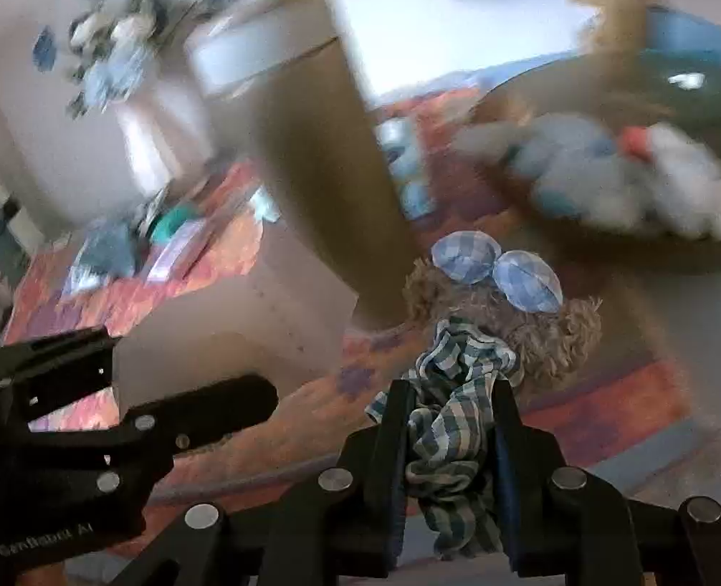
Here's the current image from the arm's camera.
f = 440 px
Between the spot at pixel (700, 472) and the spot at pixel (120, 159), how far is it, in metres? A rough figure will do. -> 0.78 m
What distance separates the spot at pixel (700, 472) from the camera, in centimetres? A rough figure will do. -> 15 cm
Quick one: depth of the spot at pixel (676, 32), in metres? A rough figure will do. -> 0.38 m
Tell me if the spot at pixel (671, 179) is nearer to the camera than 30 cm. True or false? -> true
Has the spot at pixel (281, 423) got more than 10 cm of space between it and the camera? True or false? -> true
